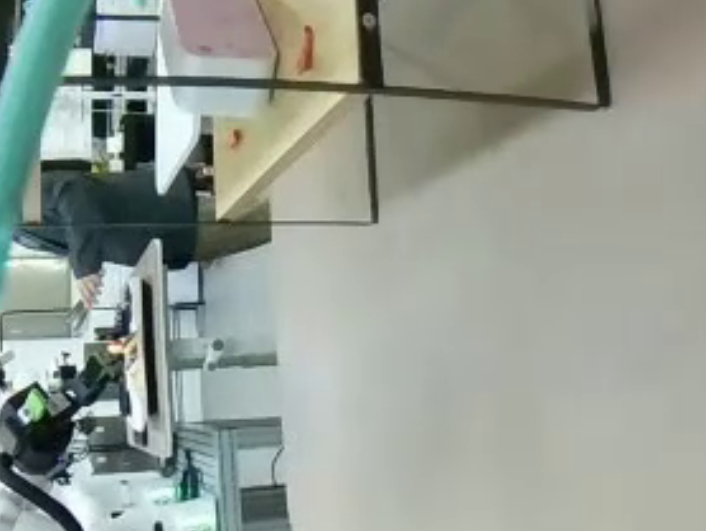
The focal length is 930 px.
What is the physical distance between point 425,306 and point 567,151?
0.842 ft

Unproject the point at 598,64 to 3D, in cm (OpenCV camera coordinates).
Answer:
(15.1, -12.6, 55.2)

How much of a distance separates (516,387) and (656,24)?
284 millimetres

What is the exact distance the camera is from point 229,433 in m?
2.604

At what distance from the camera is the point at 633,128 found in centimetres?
52.5

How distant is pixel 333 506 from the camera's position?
1.061 metres

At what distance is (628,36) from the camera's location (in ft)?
1.733

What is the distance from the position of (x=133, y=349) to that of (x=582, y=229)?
228.0cm

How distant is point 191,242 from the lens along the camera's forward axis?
268.8 cm

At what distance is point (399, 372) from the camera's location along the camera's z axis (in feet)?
2.828

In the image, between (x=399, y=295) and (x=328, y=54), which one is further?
(x=399, y=295)

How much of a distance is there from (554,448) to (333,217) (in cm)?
48.2

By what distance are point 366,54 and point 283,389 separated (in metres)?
0.826

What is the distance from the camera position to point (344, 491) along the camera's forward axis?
1.032 meters

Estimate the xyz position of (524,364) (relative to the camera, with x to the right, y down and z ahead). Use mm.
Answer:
(122, 70, 648)

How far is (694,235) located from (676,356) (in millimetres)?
70

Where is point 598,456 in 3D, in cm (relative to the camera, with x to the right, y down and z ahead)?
(15.5, 12.0, 56.3)

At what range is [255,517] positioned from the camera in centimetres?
263.9

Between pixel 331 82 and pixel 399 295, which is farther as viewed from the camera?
pixel 399 295

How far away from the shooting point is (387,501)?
896 millimetres
